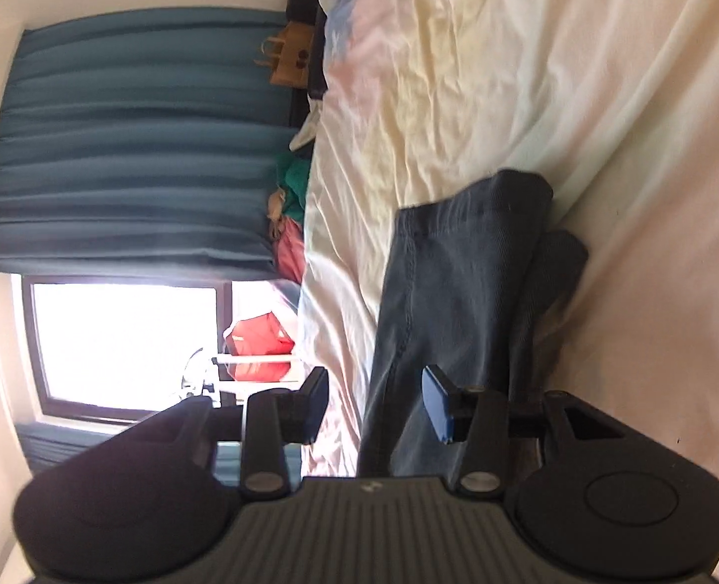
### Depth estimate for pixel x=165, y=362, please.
about 189.3 centimeters

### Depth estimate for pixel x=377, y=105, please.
about 46.9 centimeters

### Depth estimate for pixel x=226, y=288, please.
about 184.3 centimeters

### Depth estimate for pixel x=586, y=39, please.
about 13.6 centimeters

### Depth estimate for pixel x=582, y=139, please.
about 15.9 centimeters

